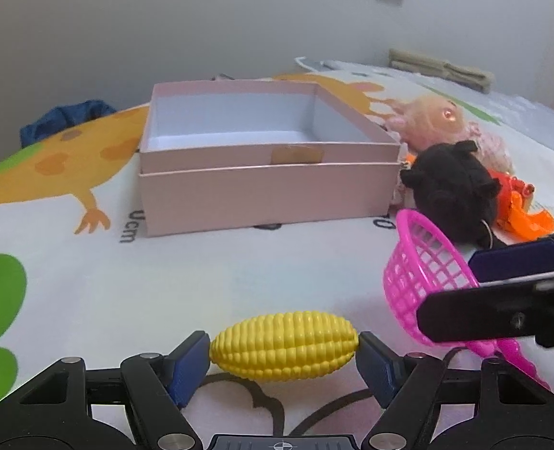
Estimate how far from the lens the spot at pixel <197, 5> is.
Approximately 1.027 metres.
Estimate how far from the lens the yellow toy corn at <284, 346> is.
Approximately 0.128 metres.
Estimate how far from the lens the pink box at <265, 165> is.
Approximately 0.248 metres.
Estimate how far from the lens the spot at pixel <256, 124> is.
Approximately 0.425 metres.
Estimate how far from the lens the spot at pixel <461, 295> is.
Approximately 0.105 metres.
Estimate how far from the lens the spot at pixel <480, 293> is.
Approximately 0.099 metres.
